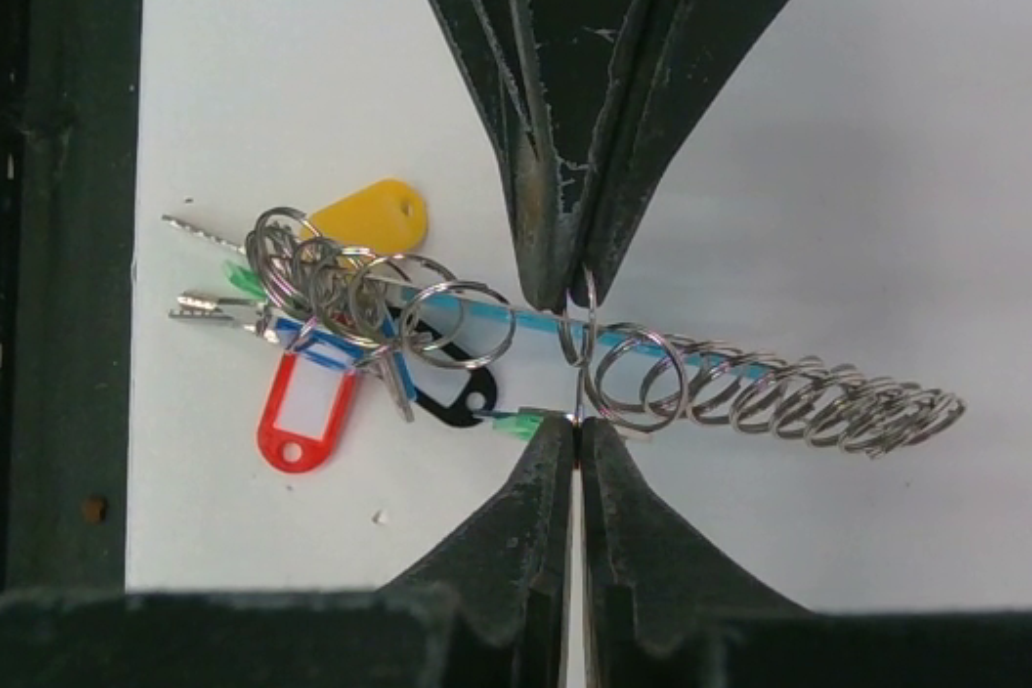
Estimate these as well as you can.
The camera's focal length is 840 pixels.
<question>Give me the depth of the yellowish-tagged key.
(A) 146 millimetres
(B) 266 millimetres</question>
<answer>B</answer>
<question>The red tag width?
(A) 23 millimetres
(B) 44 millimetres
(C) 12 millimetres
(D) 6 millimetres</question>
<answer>A</answer>
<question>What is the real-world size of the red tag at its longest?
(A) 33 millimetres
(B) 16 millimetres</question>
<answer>A</answer>
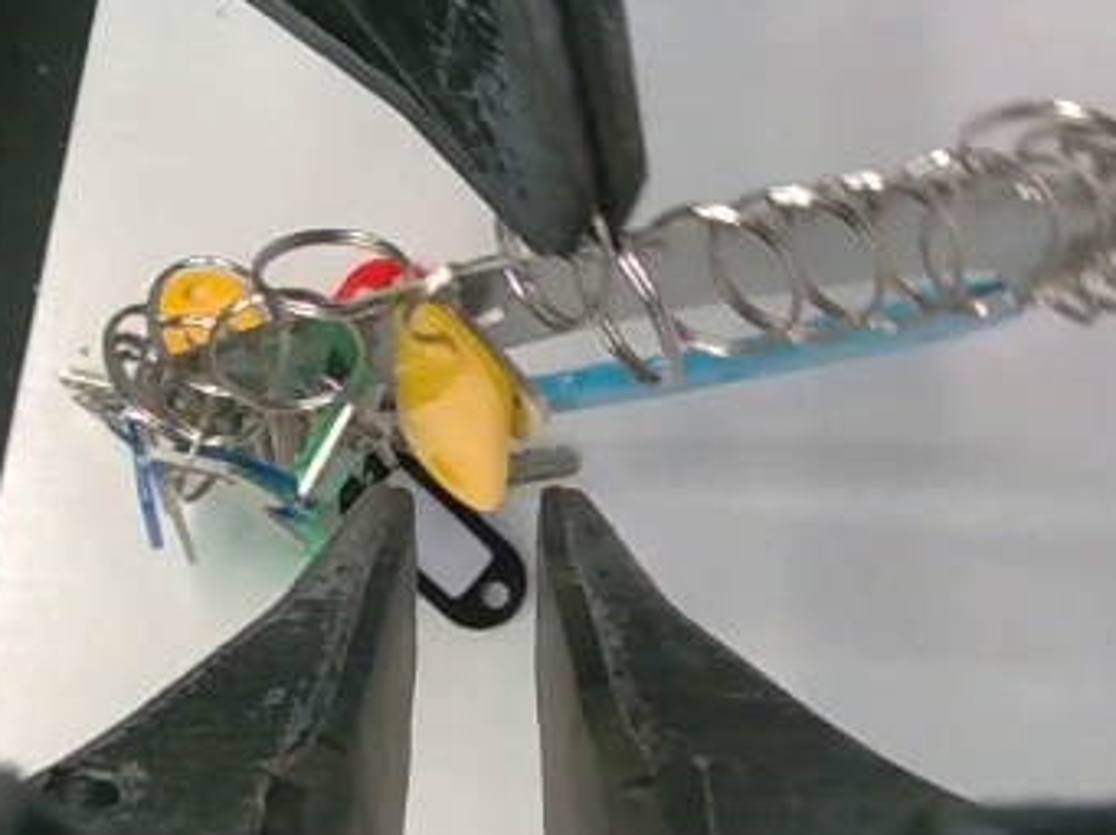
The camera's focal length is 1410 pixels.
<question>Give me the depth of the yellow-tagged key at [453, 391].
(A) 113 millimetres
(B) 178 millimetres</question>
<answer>B</answer>
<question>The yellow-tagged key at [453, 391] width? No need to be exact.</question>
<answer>15 millimetres</answer>
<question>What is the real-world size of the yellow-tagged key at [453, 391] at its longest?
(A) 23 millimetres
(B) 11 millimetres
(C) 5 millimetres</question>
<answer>A</answer>
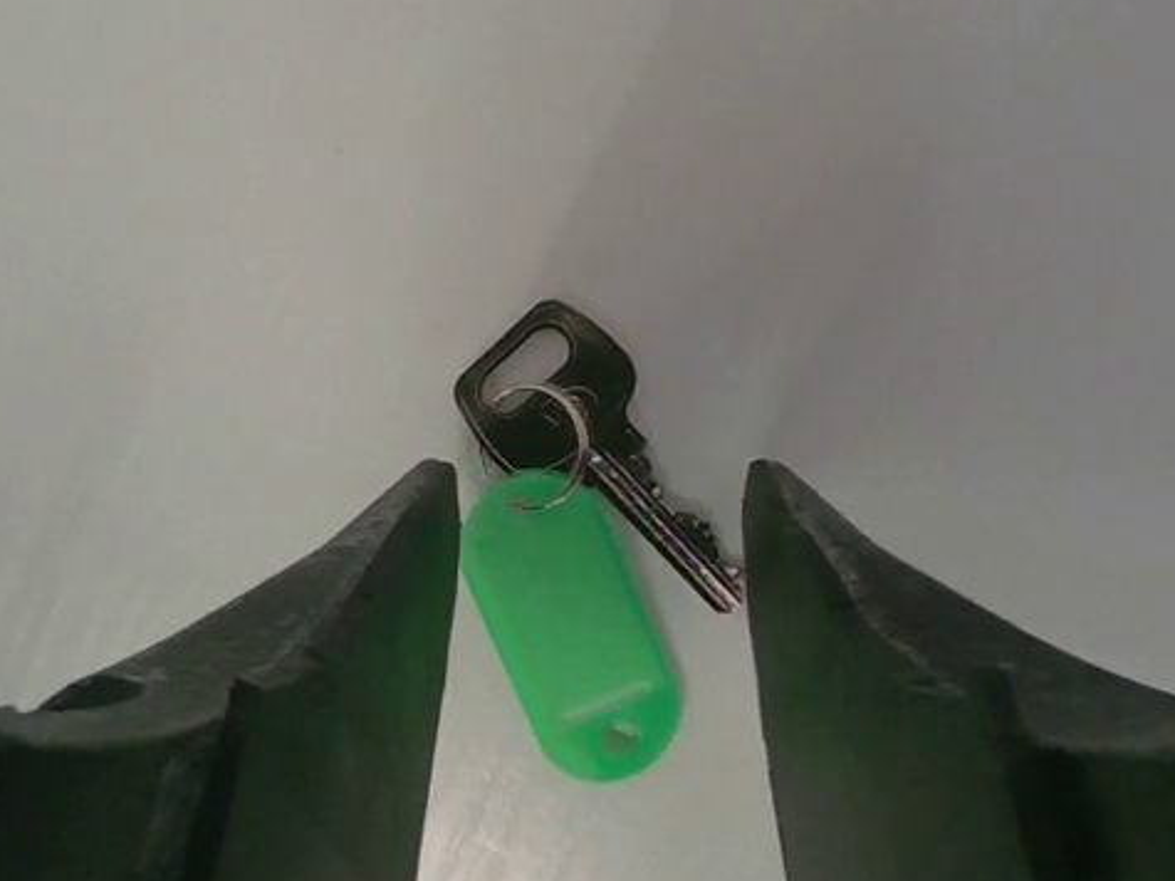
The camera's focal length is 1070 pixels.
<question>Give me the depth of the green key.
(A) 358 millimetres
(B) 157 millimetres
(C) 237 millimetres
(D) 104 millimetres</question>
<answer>B</answer>
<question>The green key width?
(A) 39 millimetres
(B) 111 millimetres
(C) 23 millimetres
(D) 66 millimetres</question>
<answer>C</answer>
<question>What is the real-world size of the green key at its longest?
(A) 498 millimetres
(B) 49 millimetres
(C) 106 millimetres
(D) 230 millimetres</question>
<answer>B</answer>
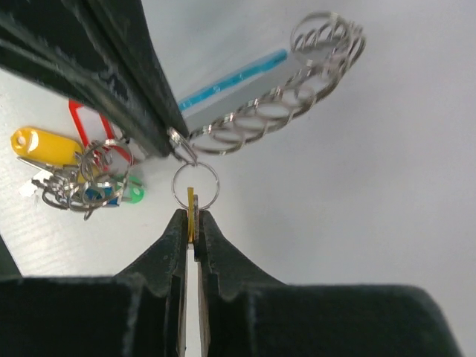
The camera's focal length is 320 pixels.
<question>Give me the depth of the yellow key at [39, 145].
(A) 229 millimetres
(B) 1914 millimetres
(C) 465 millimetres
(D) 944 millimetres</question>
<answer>A</answer>
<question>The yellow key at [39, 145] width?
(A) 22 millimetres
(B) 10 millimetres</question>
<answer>A</answer>
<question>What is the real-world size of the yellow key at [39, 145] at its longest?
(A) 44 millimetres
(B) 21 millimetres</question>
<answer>A</answer>
